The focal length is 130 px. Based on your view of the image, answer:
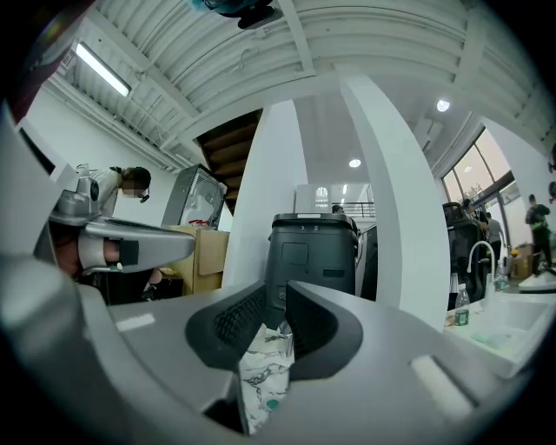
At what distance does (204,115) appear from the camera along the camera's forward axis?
52.45 inches

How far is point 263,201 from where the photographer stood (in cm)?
108.3

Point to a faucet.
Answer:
[493, 272]

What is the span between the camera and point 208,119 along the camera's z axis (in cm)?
139.2

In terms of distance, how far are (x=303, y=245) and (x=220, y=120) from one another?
72.22 inches

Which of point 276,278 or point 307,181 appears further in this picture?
point 307,181

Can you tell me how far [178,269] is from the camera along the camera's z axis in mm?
654

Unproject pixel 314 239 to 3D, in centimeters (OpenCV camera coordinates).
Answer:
(20.4, 11.9, 72.2)

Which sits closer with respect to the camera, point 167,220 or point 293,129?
point 167,220

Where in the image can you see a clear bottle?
(462, 307)

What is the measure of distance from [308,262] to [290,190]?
4.168ft

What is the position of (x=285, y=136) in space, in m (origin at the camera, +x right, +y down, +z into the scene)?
(0.101, -1.121, 1.621)

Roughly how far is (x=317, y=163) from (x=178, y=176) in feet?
17.041

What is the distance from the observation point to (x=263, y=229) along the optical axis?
1081mm

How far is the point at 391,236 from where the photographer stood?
39.0 cm

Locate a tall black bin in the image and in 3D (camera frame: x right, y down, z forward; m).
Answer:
(312, 253), at (0.190, 0.193, 0.701)

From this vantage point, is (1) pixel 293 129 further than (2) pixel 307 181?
No

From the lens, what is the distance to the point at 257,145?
102.0 cm

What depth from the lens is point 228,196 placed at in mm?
2424

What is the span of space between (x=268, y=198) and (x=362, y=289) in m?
1.078
